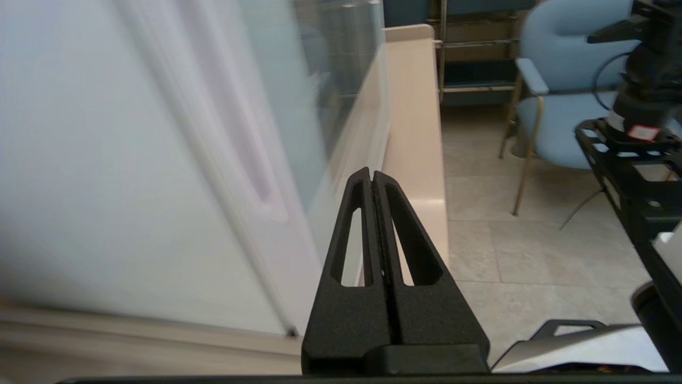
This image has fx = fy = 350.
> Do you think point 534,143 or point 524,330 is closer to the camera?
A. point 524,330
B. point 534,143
A
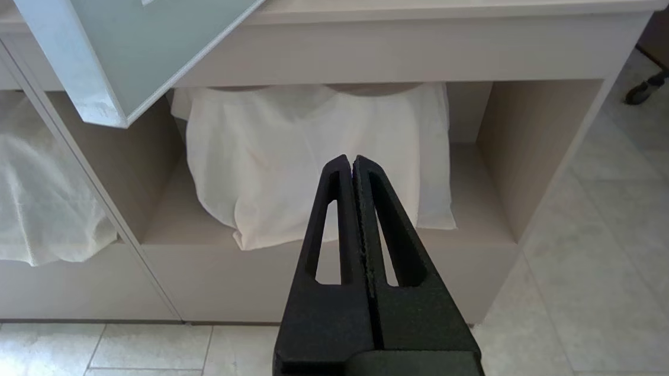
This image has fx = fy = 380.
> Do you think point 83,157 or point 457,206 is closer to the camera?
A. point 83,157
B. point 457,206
A
